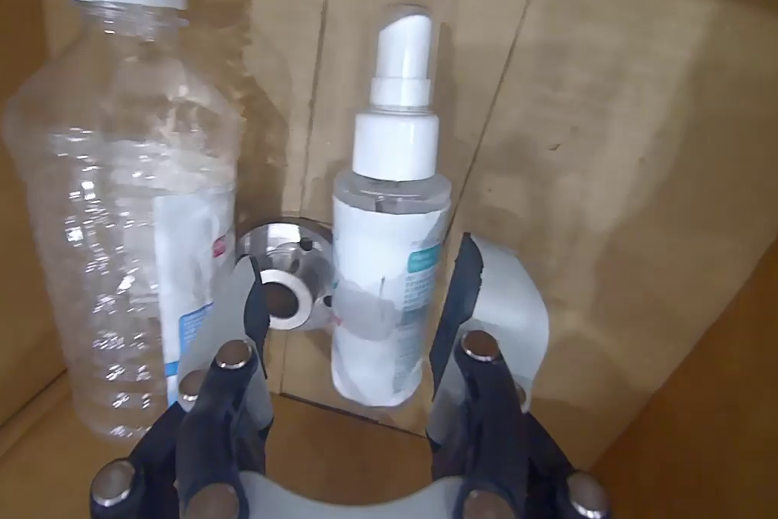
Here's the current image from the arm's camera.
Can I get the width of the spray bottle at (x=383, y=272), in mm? Maybe 37 millimetres.
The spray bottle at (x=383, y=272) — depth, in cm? I'd say 12 centimetres.
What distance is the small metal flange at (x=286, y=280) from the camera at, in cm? Close to 14 centimetres.
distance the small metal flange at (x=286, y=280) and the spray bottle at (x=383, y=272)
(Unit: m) approx 0.04 metres
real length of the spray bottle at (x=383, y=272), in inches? close to 5 inches
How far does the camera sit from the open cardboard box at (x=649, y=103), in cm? It's 11 centimetres away.
